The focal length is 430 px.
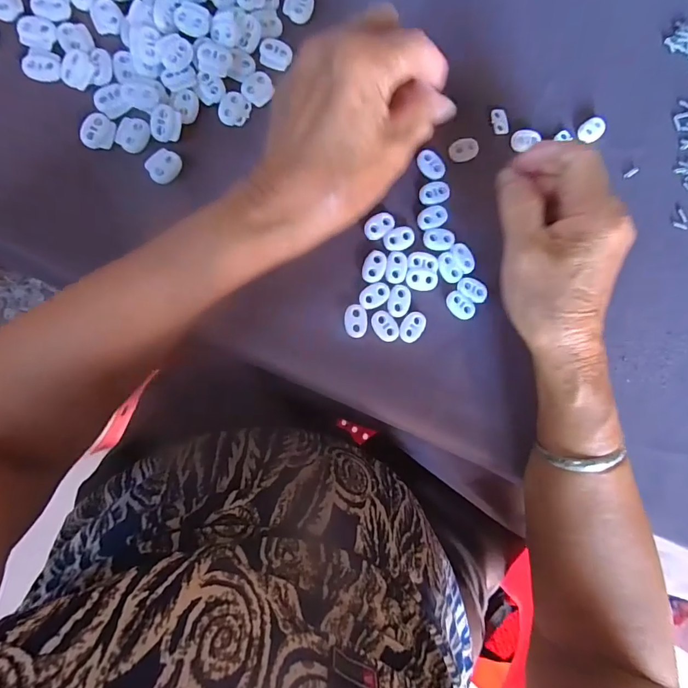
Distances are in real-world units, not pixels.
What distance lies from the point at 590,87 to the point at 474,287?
0.627 feet

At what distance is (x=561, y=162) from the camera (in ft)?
0.817

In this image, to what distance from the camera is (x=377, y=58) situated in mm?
189

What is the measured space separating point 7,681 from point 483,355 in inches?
11.33

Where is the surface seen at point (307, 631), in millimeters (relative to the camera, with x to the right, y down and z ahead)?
(-17, 136, 202)

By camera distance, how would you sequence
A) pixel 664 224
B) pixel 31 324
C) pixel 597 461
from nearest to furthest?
pixel 31 324 < pixel 597 461 < pixel 664 224

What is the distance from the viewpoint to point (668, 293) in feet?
1.113

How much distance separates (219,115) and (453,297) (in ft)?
0.663

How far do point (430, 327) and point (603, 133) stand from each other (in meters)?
0.206

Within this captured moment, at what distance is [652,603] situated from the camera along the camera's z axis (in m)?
0.268

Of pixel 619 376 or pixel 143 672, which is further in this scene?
pixel 619 376

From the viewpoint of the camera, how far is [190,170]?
0.934ft

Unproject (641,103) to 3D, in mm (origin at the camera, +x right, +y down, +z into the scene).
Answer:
(239, -194, 344)

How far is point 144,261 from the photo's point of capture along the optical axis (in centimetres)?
22.5

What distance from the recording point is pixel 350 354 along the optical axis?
29.5cm

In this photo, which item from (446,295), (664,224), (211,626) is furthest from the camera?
(664,224)

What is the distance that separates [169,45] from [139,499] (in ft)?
0.997

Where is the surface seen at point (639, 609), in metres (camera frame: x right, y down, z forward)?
(0.184, 0.165, 0.266)

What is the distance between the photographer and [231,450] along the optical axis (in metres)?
0.316

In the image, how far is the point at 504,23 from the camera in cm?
32.7

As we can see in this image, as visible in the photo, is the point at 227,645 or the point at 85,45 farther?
the point at 85,45

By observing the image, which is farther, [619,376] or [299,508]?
[619,376]

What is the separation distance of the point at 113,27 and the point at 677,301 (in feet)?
1.488
